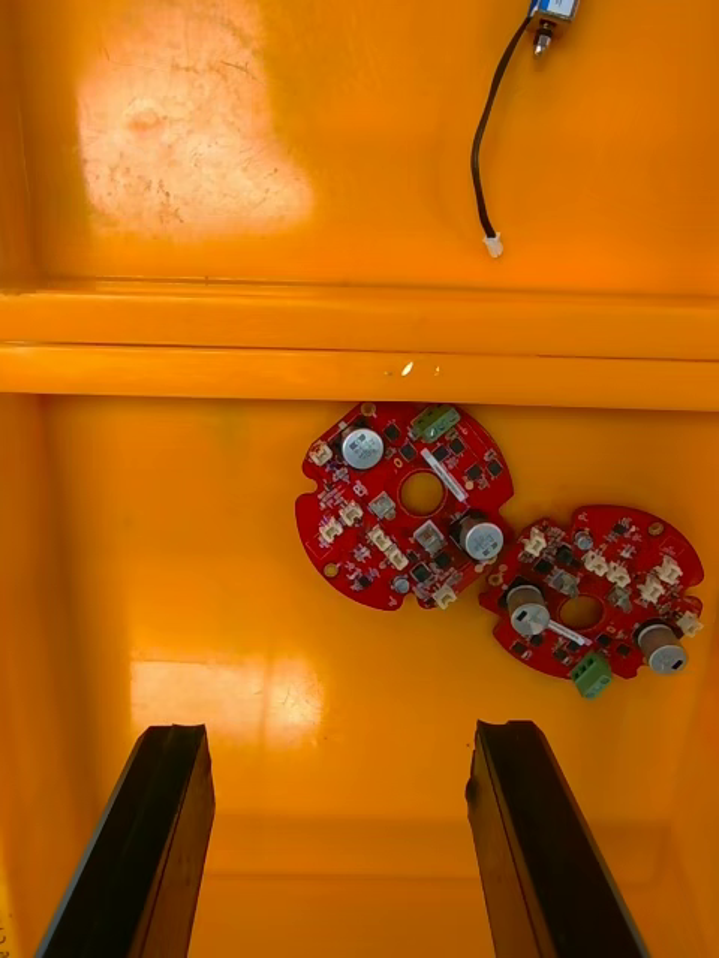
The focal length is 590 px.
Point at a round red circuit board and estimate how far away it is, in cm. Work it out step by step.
Location: (340, 527)
Edge pixels: (297, 500), (497, 513)
Size in pixels = √((497 − 297)² + (513 − 500)²) = 200 px
Actual size ≈ 8.5 cm
Depth = focal length × actual size / size in pixels = 590 × 8.5 / 200 = 25.1 cm
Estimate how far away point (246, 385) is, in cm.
17.8
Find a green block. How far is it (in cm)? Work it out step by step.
Location: (592, 674)
Edge pixels: (578, 689), (606, 662)
Size in pixels = √((606 − 578)² + (689 − 662)²) = 39 px
Actual size ≈ 1.7 cm
Depth = focal length × actual size / size in pixels = 590 × 1.7 / 39 = 25.7 cm
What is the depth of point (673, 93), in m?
0.21
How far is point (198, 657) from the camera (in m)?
0.28
